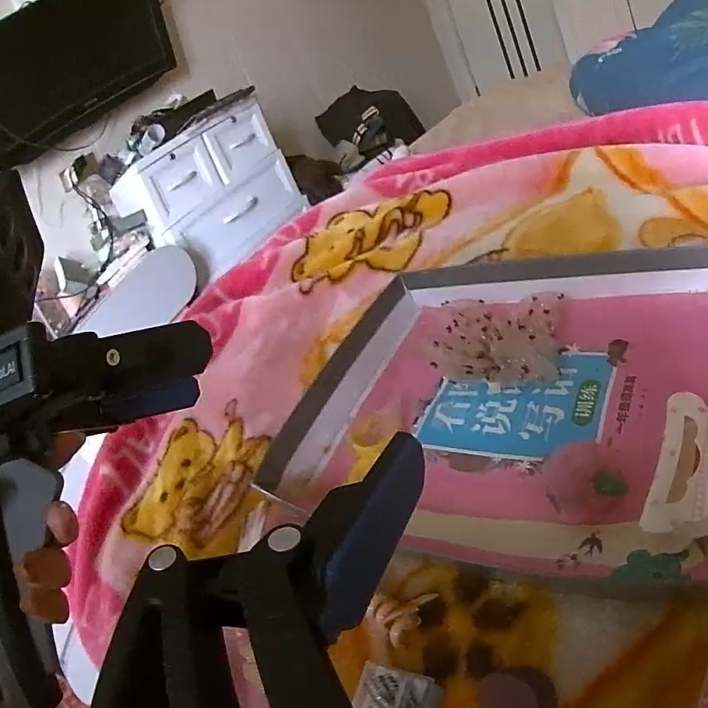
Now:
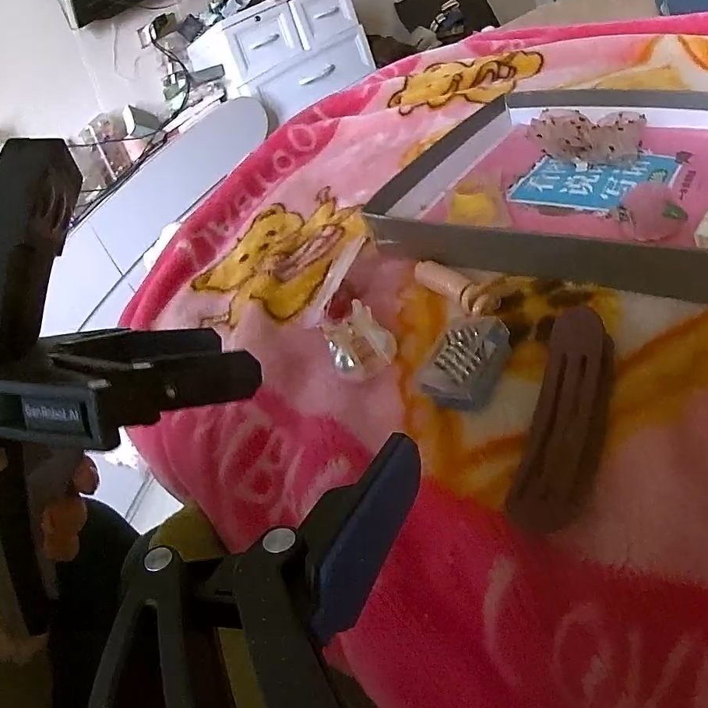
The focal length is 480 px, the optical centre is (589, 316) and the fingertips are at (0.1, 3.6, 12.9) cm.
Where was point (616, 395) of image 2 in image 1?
out of view
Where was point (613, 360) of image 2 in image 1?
out of view
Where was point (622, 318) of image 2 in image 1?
[562, 642]
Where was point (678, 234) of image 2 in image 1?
[619, 506]
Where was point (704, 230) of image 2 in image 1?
[650, 522]
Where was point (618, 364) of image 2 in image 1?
out of view
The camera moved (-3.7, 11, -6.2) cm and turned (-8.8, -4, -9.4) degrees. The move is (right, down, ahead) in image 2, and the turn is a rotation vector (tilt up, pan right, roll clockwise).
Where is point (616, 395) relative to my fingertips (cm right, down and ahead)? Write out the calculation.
Match in image 1: out of view, so can't triangulate
Estimated depth ≈ 21.8 cm
Right of the camera = (x − centre x) × depth / focal length = (616 − 589) × 21.8 / 480 = 1.2 cm
Down from the camera = (y − centre y) × depth / focal length = (395 − 316) × 21.8 / 480 = 3.6 cm
From the fingertips = (right, down, depth) − fingertips = (1.2, 3.6, 21.8) − (0.1, 3.6, 12.9) = (1.1, 0.0, 8.9) cm
Between the fingers? no
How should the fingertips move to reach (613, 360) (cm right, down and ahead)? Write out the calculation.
Match in image 1: out of view, so can't triangulate
Estimated depth ≈ 22.9 cm
Right of the camera = (x − centre x) × depth / focal length = (613 − 589) × 22.9 / 480 = 1.1 cm
Down from the camera = (y − centre y) × depth / focal length = (360 − 316) × 22.9 / 480 = 2.1 cm
From the fingertips = (right, down, depth) − fingertips = (1.1, 2.1, 22.9) − (0.1, 3.6, 12.9) = (1.0, -1.5, 10.0) cm
Between the fingers? no
